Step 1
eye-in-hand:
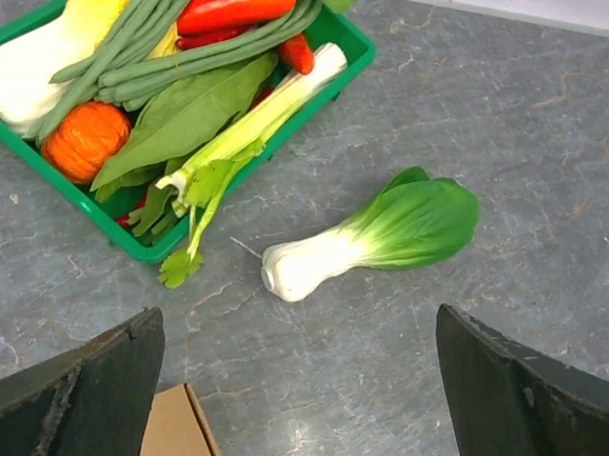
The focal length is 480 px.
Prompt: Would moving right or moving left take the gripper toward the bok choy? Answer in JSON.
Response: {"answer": "right"}

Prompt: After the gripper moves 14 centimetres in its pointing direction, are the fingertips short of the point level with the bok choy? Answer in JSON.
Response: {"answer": true}

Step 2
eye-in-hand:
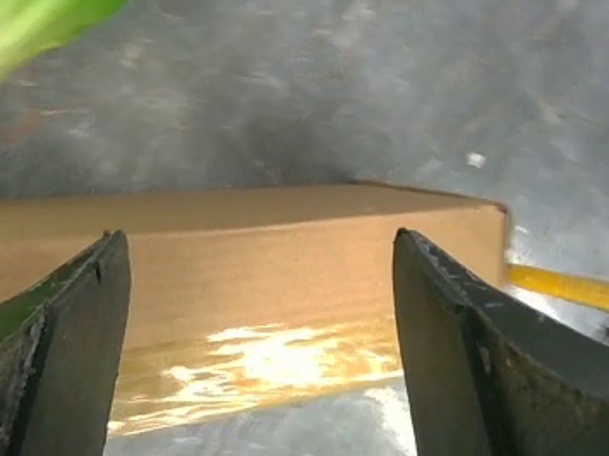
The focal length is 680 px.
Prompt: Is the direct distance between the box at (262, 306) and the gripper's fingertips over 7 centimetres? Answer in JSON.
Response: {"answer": false}

